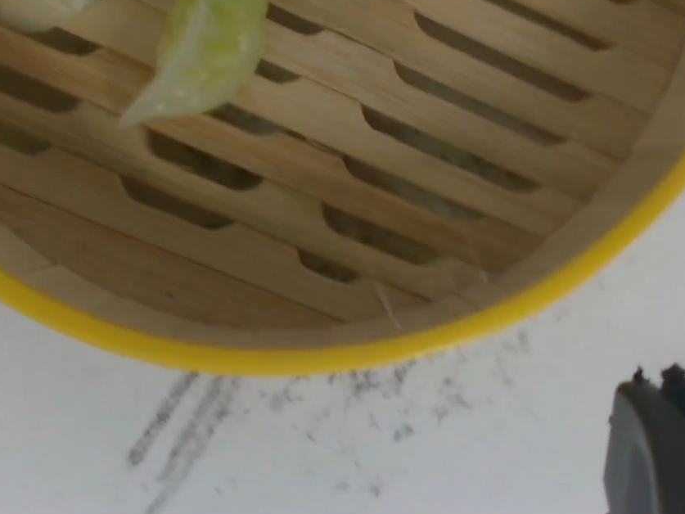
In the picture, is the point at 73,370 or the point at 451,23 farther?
the point at 73,370

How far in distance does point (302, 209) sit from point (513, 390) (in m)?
0.09

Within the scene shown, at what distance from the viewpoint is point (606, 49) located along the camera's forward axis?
19.2cm

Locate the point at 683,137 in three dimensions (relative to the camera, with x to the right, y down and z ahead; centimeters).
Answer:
(7.6, -2.7, 16.5)

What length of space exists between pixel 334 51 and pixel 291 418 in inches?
4.33

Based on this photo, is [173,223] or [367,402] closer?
[173,223]

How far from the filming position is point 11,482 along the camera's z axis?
225 millimetres

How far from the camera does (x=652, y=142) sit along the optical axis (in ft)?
0.58

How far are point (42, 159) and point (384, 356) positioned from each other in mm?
99

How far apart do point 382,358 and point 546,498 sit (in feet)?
0.35

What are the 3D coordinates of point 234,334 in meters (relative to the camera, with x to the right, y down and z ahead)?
(-0.026, 0.019, 0.180)

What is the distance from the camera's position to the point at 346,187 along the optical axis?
0.641 ft

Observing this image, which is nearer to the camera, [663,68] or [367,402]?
[663,68]

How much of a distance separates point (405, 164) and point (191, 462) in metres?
0.11

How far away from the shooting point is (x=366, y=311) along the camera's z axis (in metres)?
0.20

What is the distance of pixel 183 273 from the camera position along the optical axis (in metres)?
0.19

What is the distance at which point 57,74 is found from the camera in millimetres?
187

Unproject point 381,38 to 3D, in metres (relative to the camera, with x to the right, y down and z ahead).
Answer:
(0.010, -0.056, 0.191)

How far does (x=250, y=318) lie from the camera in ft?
0.64

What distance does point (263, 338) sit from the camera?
177 mm
